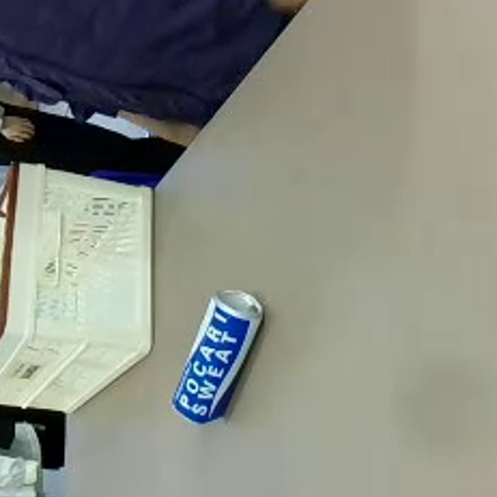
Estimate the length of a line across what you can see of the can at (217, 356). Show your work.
True size ~ 5.2 cm
Endpoints: (192, 346), (242, 366)
Size in pixels = sqrt((242 - 192)**2 + (366 - 346)**2) = 54 px
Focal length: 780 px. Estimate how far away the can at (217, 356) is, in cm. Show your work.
Distance from the camera = focal length * true size / size in pixels = 780 * 5.2 / 54 = 75.1 cm
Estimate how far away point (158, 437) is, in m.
0.96
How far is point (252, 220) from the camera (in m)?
0.80
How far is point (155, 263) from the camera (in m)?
1.06
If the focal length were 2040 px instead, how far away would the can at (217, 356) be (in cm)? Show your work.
Distance from the camera = focal length * true size / size in pixels = 2040 * 5.2 / 54 = 196.4 cm
